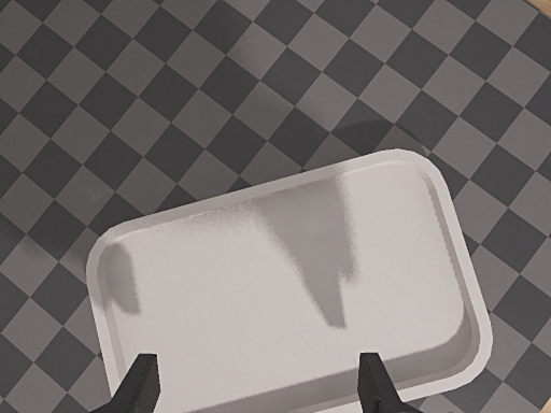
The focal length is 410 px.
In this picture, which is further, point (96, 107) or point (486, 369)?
point (96, 107)

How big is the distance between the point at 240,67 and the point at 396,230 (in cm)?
11.1

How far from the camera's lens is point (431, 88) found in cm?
20.2

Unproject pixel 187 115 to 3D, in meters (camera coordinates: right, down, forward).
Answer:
(-0.044, -0.046, 0.207)

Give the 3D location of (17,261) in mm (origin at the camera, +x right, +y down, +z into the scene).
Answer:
(-127, 27, 204)

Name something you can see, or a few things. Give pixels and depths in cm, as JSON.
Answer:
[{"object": "tray", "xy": [295, 292], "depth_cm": 19.3}]

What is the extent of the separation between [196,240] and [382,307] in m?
0.09

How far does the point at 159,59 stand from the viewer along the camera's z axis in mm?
210

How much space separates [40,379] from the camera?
19.8 cm

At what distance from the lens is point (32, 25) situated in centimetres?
21.6

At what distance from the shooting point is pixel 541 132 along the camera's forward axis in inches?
7.76

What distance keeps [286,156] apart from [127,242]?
3.45 inches

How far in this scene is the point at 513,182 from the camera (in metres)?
0.20

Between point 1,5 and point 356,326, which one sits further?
point 1,5

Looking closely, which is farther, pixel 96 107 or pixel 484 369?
pixel 96 107

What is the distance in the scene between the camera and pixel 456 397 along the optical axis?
0.19 meters

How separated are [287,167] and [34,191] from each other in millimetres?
127

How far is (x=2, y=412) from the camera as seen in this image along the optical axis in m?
0.20
